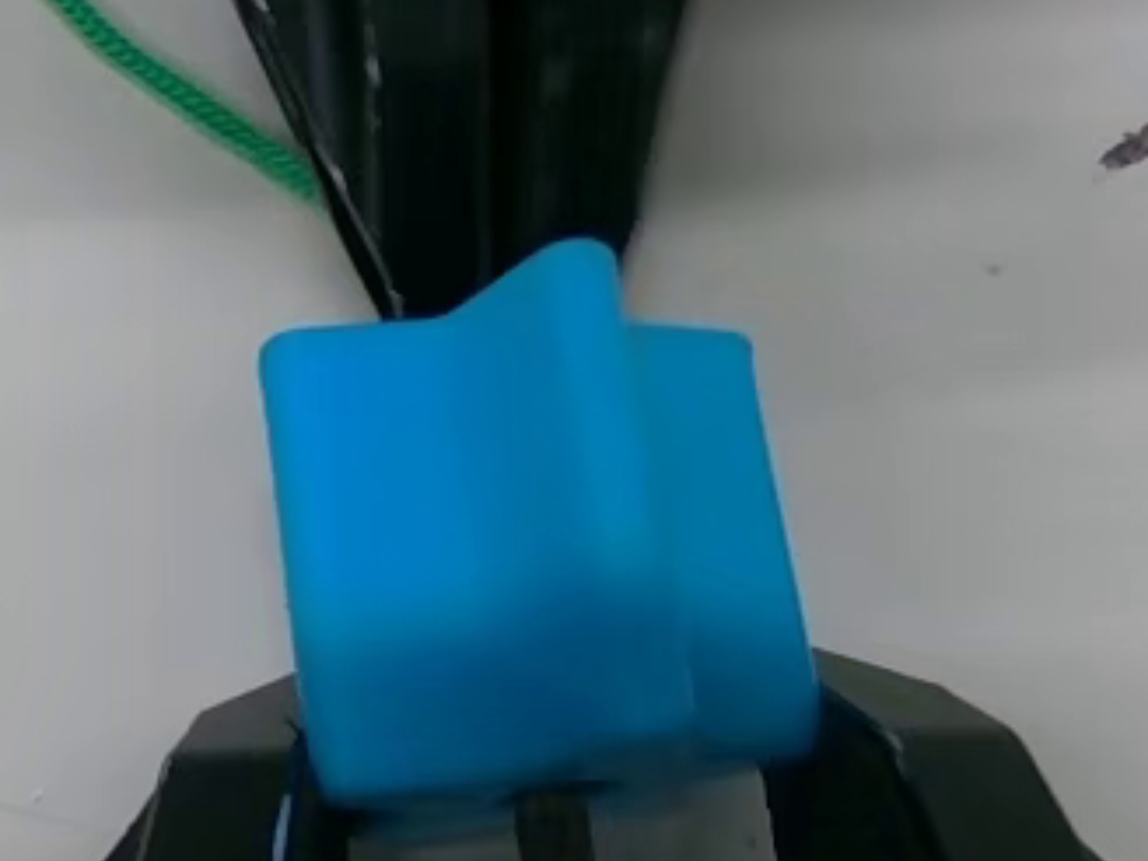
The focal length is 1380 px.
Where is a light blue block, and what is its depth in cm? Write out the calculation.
Pixel: (523, 561)
Edges: (489, 290), (576, 786)
Apparent size = √((576 − 489)² + (786 − 290)²) = 504 px
Actual size ≈ 2.9 cm
Distance from the camera = focal length × actual size ÷ apparent size = 1380 × 2.9 ÷ 504 = 7.9 cm
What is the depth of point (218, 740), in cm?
8.3
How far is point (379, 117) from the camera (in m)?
0.091
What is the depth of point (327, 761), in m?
0.077
